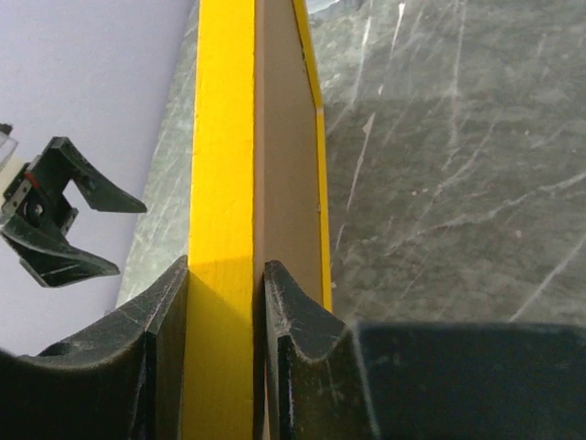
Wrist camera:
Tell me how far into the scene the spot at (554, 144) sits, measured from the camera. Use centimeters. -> 32.6 cm.
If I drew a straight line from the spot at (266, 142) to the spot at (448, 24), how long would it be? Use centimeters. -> 33.4 cm.
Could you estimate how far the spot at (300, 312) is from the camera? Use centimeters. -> 9.4 cm.
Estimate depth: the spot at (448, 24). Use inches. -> 15.9 in.
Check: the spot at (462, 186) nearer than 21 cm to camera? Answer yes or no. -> No.
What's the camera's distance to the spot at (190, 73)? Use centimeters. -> 75.9 cm.
